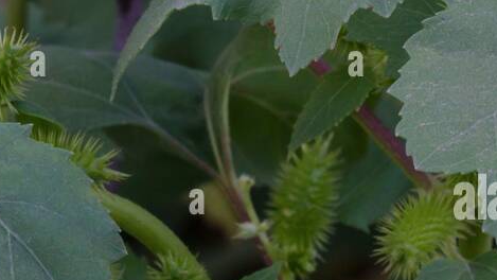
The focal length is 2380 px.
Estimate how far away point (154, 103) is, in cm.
51.2
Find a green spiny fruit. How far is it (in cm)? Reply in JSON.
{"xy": [304, 204], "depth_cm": 46.8}
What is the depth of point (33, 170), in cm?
40.2
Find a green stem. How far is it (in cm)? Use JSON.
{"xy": [179, 250], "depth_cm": 44.7}
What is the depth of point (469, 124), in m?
0.404
